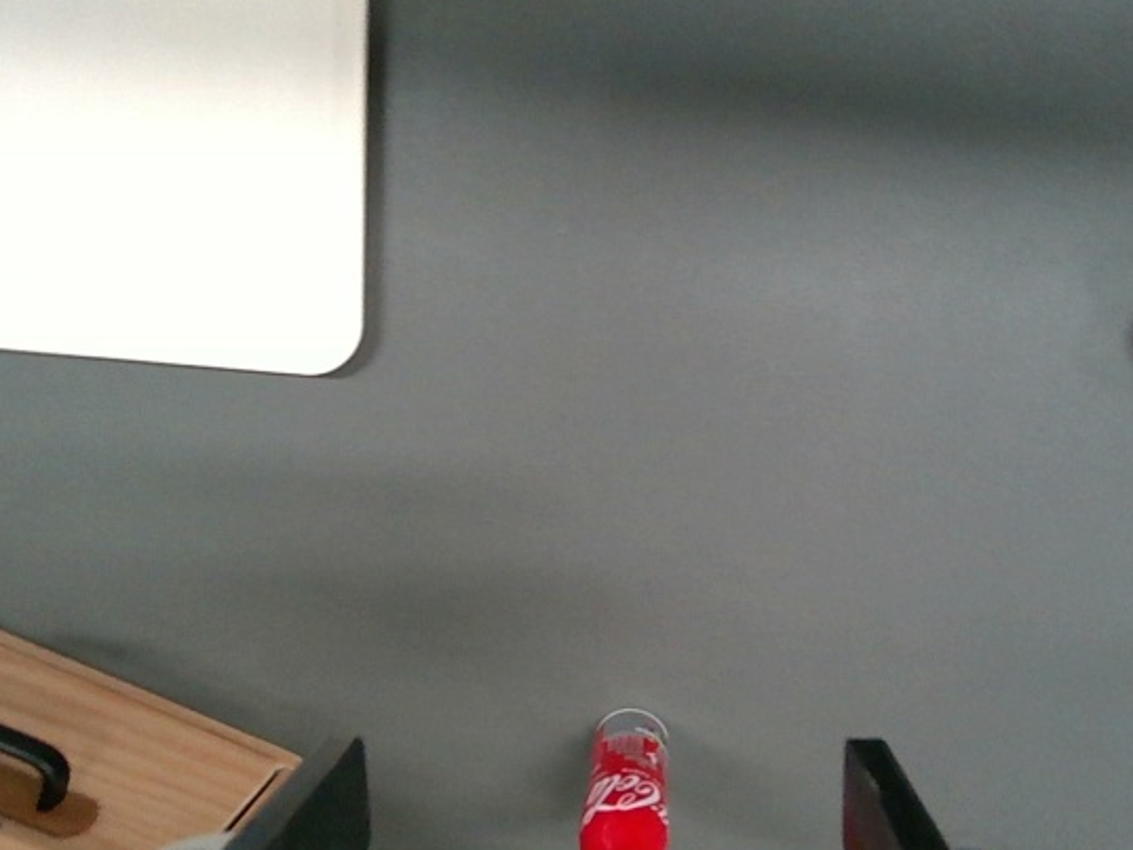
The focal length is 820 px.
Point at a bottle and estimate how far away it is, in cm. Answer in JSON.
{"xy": [625, 821], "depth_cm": 45.8}
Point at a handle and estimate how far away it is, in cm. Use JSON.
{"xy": [30, 749], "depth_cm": 44.2}
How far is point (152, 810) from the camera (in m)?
0.479
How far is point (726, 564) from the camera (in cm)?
55.3
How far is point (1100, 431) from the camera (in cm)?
53.0
